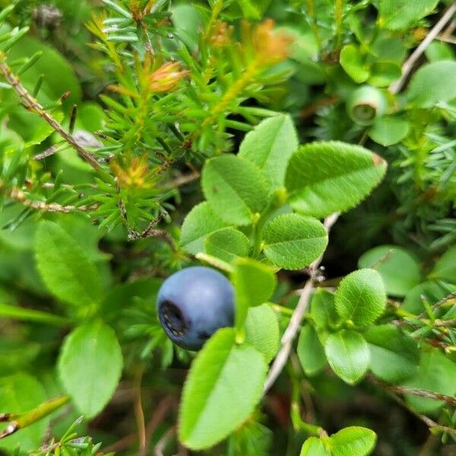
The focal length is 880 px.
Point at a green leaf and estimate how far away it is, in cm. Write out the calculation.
Pixel: (220, 390)
Edge pixels: (192, 448), (242, 344)
Span in the image = √((242 − 192)² + (448 − 344)²) = 115 px
Physical span ≈ 1.1 cm
Depth = focal length × physical span ÷ span in the image = 880 × 1.1 ÷ 115 = 8.4 cm
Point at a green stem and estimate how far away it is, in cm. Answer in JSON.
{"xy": [260, 229], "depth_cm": 9.5}
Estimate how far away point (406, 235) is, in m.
0.136
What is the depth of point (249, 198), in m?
0.095
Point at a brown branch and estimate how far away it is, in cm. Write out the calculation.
Pixel: (296, 316)
Edge pixels: (264, 392), (336, 213)
Span in the image = √((336 − 264)² + (392 − 213)²) = 193 px
Physical span ≈ 2.5 cm
Depth = focal length × physical span ÷ span in the image = 880 × 2.5 ÷ 193 = 11.4 cm
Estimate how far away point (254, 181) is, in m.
0.094
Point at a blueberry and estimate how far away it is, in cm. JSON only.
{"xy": [194, 305], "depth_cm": 9.1}
